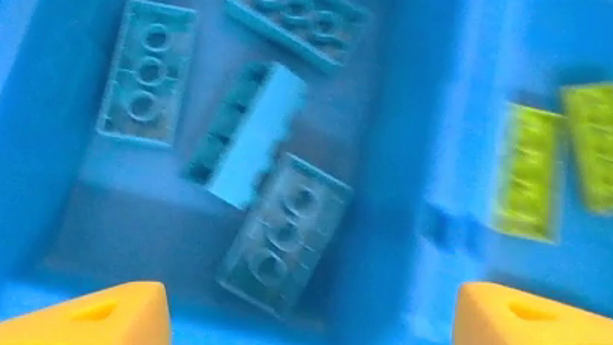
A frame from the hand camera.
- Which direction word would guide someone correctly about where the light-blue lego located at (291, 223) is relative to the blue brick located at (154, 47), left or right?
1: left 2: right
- 2
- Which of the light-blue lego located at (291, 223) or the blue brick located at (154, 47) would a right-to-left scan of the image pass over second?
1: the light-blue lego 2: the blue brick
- 2
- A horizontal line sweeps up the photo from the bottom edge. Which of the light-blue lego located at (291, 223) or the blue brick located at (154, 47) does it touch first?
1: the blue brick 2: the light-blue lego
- 2
